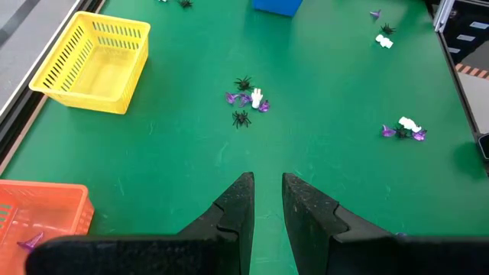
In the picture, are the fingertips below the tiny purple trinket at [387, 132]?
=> Yes.
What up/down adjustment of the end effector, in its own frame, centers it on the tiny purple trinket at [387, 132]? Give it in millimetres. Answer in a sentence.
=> The up/down move of the end effector in its own frame that lines it up with the tiny purple trinket at [387, 132] is 76 millimetres down.
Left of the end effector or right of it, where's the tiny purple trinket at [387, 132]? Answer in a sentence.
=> To grasp the tiny purple trinket at [387, 132], the jaws have to slide right.
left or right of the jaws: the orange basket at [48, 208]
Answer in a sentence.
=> Measured against the claw, the orange basket at [48, 208] lies left.
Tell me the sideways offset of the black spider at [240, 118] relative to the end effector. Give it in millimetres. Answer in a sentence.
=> Compared with the fingertips, the black spider at [240, 118] sits off to the side by 21 millimetres left.
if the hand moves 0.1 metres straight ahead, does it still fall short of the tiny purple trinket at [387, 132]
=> yes
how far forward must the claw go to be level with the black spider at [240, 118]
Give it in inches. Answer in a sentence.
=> In the gripper's forward direction, the gap from the tips to the black spider at [240, 118] measures 11.2 inches.
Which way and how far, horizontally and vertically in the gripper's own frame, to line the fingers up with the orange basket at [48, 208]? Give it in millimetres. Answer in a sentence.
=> Aligning the claw with the orange basket at [48, 208] in the gripper's frame takes 252 millimetres left and 125 millimetres down.
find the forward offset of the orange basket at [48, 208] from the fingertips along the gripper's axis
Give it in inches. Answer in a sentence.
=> The remaining forward travel before the fingers are even with the orange basket at [48, 208] is 6.1 inches.
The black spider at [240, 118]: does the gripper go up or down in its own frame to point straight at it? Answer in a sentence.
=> In the end effector's frame, the vertical direction toward the black spider at [240, 118] is down.
